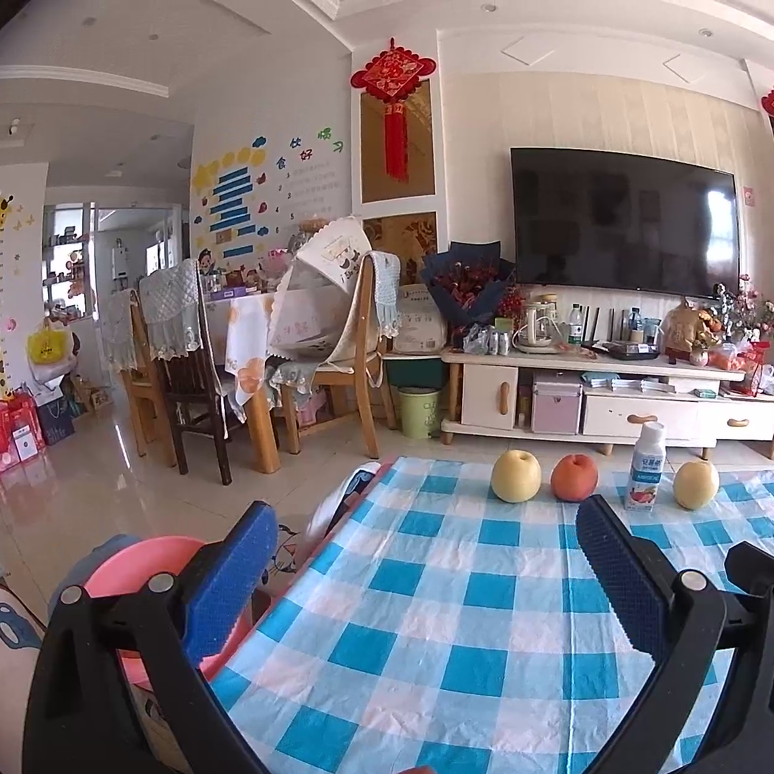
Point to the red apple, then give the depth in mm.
(x=574, y=477), 546 mm
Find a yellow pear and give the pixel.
(x=697, y=483)
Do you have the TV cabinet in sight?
yes
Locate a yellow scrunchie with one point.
There isn't a yellow scrunchie in this view.
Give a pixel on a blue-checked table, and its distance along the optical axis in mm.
(x=462, y=608), 372 mm
